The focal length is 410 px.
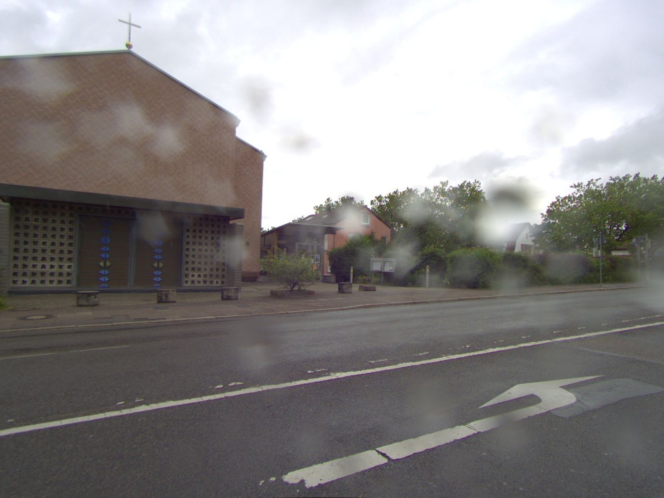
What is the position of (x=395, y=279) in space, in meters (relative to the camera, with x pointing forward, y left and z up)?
(25.13, -3.87, -1.80)

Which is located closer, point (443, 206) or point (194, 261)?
point (194, 261)

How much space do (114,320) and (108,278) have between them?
9.37 m

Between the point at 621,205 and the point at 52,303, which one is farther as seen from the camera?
the point at 621,205

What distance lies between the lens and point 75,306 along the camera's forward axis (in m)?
11.3

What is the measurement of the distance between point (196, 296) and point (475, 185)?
62.8m

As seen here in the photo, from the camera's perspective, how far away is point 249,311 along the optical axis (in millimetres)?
11686

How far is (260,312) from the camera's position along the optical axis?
11172mm

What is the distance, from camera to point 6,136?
18617 mm

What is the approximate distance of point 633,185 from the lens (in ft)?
165

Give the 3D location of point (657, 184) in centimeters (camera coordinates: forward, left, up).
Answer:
(4887, -3817, 730)

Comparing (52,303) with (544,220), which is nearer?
(52,303)

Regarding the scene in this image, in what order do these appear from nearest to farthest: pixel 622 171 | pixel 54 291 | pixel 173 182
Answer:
1. pixel 54 291
2. pixel 173 182
3. pixel 622 171

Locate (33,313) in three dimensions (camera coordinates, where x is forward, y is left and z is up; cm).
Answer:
(1002, 747, -156)

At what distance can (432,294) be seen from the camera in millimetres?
16193

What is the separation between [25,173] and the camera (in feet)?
62.3

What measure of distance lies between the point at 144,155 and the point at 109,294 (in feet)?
31.6

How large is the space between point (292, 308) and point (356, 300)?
2767 mm

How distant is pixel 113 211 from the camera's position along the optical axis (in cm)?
1781

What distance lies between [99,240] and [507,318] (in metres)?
16.5

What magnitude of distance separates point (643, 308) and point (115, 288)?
732 inches

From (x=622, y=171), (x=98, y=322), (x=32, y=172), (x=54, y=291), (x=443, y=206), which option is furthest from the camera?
(x=443, y=206)

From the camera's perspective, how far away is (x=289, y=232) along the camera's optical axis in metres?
29.9
